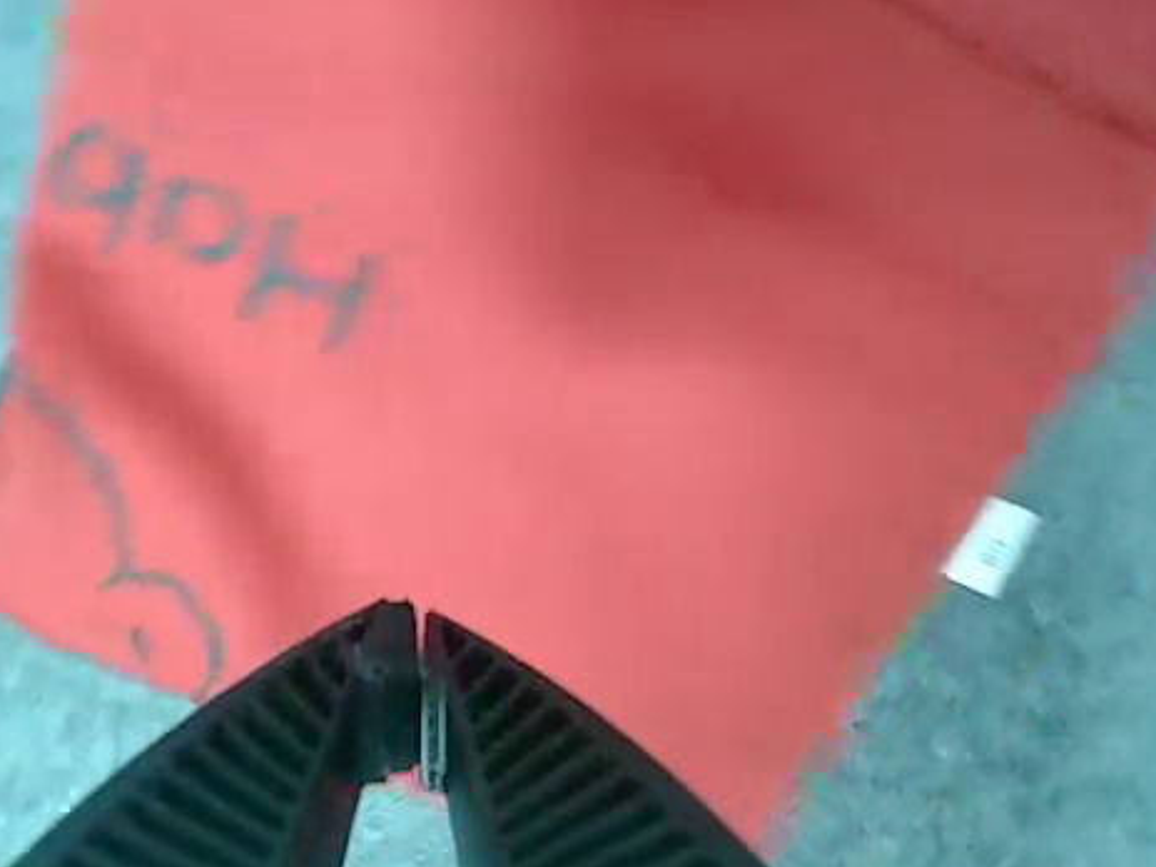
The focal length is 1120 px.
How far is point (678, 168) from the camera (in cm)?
17.5
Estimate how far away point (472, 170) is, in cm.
17.7
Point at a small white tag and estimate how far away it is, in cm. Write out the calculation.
Position in the image: (990, 546)
Endpoints: (968, 589), (1016, 504)
Span in pixels = sqrt((1016 - 968)^2 + (589 - 504)^2) = 98 px
Actual span ≈ 1.7 cm
Depth = focal length * actual span / span in pixels = 1120 * 1.7 / 98 = 19.4 cm
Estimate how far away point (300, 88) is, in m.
0.174
